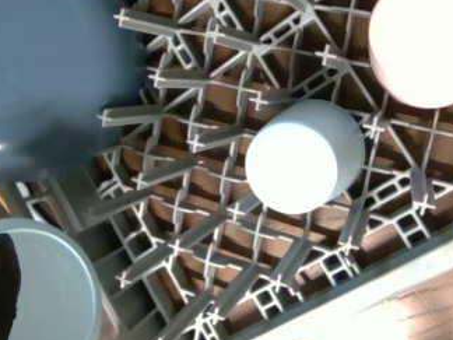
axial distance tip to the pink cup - 151mm
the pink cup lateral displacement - right by 88mm
